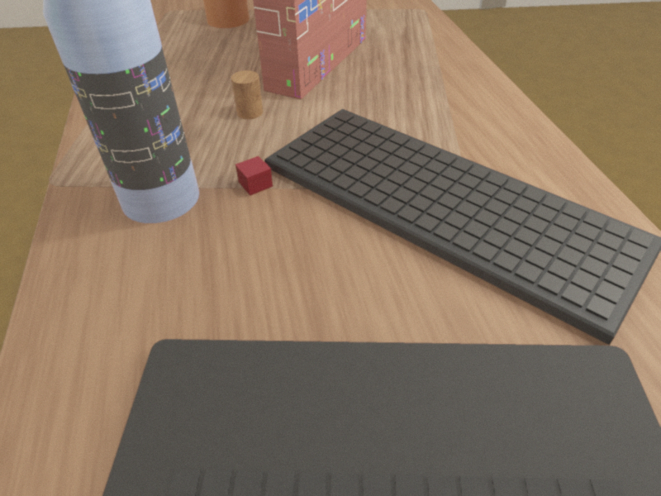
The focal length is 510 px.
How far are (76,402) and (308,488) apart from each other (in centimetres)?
17.7

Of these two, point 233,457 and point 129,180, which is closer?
point 233,457

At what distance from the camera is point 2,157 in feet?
6.32

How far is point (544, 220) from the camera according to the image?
456 mm

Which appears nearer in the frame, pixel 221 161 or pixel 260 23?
pixel 221 161

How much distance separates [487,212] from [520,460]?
0.22m

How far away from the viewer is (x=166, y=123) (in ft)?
1.42

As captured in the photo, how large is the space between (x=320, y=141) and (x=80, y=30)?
25.4 cm

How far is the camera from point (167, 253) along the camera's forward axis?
0.46m

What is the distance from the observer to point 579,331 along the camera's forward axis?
15.34 inches

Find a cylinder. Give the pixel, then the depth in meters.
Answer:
(247, 94), 0.594 meters

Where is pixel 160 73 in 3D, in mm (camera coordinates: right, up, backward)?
(-136, 140, -411)

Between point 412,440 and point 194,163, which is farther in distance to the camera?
point 194,163

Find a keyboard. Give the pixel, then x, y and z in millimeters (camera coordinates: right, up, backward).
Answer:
(477, 219), at (131, 25, -456)

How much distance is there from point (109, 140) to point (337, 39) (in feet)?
1.24

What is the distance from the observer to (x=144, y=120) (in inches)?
16.39

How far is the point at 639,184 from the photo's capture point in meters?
1.73

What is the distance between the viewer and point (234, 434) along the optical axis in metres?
0.33

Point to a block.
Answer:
[254, 175]

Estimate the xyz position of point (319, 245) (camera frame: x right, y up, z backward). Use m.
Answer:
(-0.010, 0.003, -0.462)
